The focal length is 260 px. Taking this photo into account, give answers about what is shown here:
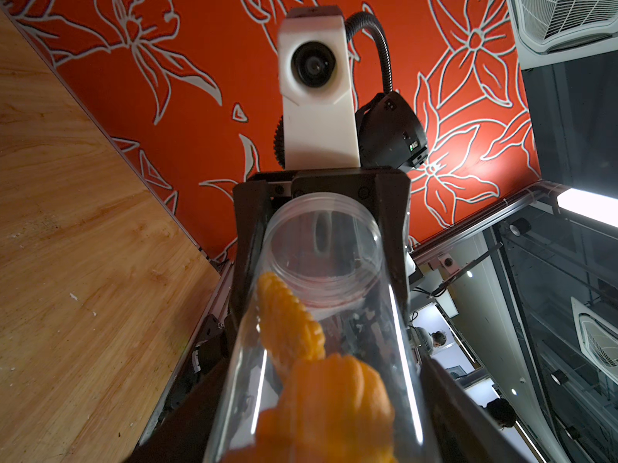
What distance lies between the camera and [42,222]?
386 millimetres

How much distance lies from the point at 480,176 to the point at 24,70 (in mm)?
1020

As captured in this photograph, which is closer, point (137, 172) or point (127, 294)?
point (127, 294)

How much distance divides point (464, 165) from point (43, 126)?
3.003 feet

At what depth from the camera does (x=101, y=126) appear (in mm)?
641

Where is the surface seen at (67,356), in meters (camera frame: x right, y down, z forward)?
(-0.291, 0.141, 0.339)

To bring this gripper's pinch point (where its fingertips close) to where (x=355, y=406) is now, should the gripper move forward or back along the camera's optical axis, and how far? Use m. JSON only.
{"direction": "back", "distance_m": 0.024}

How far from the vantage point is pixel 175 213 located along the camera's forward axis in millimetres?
741

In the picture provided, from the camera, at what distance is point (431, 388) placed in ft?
0.263

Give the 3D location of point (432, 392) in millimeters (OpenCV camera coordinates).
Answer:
(39, 47, 80)

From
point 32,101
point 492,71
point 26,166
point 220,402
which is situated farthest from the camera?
point 492,71

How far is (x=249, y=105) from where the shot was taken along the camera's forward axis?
0.641 meters

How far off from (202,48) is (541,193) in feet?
3.101

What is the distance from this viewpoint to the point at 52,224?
396mm

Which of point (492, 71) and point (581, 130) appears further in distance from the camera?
point (581, 130)

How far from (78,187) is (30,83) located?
0.196 metres

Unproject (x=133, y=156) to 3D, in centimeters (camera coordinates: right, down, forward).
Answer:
(-44.0, -18.0, 68.1)

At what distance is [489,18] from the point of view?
572 millimetres

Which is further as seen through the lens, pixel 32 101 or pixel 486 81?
pixel 486 81

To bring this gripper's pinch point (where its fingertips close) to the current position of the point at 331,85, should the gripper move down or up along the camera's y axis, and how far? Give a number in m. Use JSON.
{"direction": "up", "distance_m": 0.122}

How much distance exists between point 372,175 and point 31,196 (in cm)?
48.7

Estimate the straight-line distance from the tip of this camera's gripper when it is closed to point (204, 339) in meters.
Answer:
0.519

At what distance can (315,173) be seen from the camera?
161mm

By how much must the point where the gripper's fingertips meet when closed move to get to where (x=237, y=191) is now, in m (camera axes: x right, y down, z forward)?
(-0.050, -0.071, 0.067)

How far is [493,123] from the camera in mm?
657

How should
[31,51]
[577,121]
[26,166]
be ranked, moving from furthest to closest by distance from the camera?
[577,121], [31,51], [26,166]

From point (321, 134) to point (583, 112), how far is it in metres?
3.121
